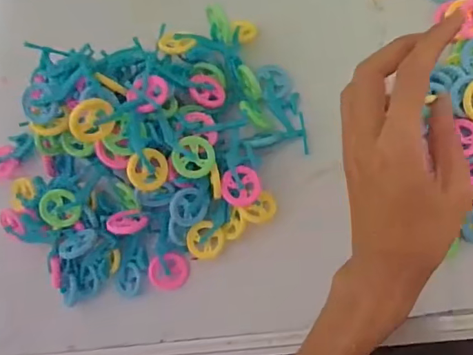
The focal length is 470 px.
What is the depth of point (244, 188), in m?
0.35
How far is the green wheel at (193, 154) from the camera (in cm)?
34.0
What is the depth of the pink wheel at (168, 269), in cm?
38.0
